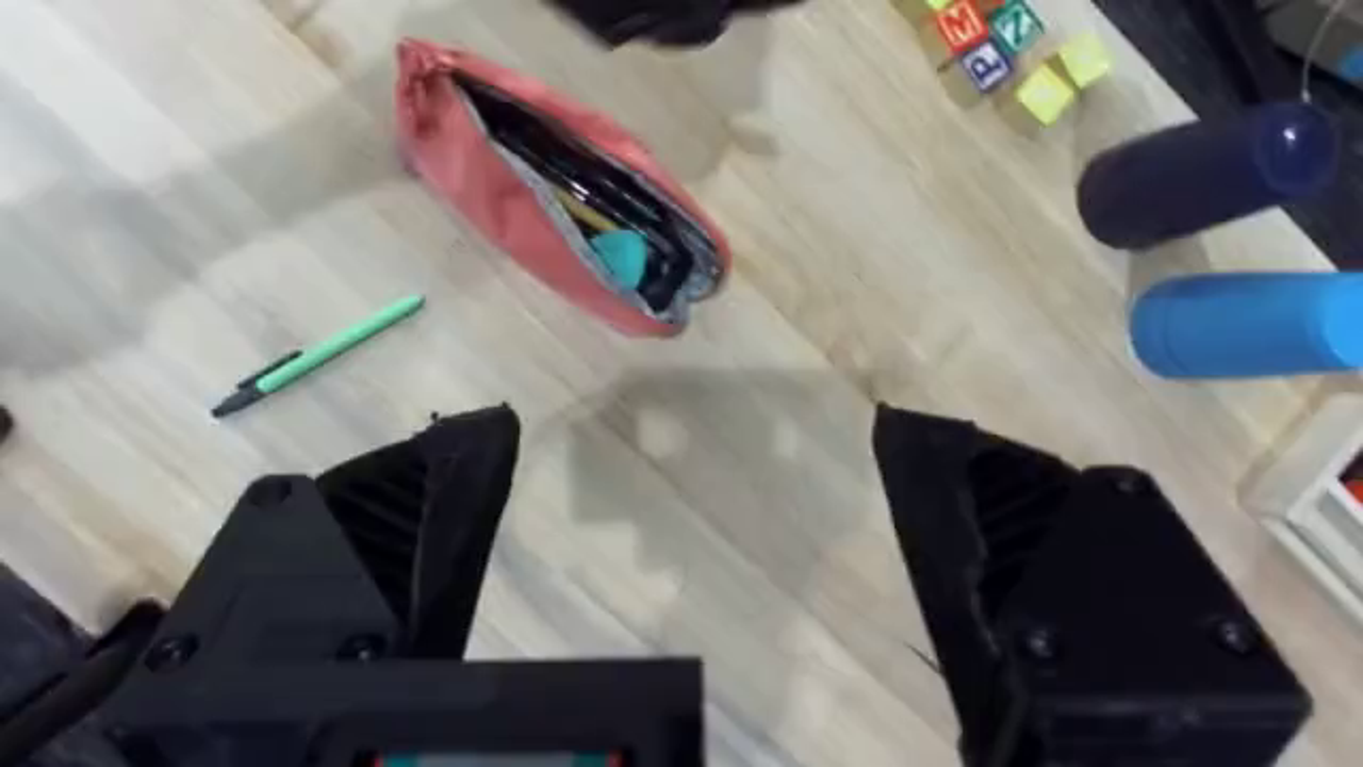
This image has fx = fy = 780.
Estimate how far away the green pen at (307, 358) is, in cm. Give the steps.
True size ≈ 14.6 cm
Endpoints: (211, 413), (416, 296)
Apparent size = sqrt((416 - 211)^2 + (413 - 296)^2) = 236 px
Distance = focal length * true size / apparent size = 780 * 14.6 / 236 = 48.3 cm
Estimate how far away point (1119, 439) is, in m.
0.56
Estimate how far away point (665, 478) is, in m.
0.53
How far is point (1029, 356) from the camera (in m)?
0.55
